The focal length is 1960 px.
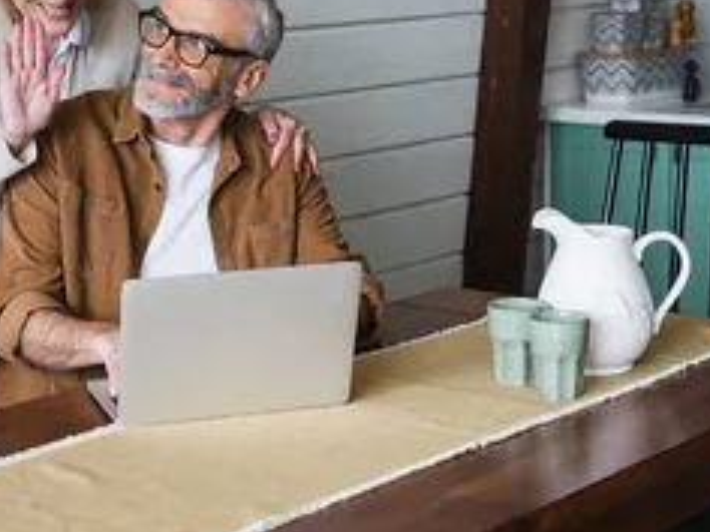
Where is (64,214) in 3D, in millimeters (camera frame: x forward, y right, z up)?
(2849, -423, 74)

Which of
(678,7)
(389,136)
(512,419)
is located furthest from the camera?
(678,7)

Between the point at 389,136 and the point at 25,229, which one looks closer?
the point at 25,229

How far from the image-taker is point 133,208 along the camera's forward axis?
2.92 m

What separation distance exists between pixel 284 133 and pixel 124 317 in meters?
0.79

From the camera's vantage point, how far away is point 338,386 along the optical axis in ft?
8.26

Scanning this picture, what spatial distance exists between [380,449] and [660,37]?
3.01m

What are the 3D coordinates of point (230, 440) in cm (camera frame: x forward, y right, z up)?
(237, -15, -21)

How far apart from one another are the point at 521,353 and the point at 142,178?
0.65 m

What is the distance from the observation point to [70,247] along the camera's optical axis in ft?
9.37

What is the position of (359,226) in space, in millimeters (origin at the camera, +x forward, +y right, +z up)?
(4415, 10, 88)

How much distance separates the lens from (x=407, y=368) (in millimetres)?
2769

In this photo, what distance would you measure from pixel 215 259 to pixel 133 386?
0.61 metres

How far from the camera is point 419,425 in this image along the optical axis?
2.47 meters

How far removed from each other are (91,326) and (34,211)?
24cm

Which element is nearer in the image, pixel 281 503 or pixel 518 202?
pixel 281 503

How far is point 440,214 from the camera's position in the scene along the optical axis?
15.3ft

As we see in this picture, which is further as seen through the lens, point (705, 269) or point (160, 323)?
point (705, 269)

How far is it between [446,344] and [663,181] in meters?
2.03

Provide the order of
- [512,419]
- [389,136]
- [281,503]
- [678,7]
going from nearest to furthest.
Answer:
[281,503] < [512,419] < [389,136] < [678,7]

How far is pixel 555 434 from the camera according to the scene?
2473 millimetres

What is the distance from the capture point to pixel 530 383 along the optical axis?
8.79 ft

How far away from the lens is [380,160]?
14.5 feet
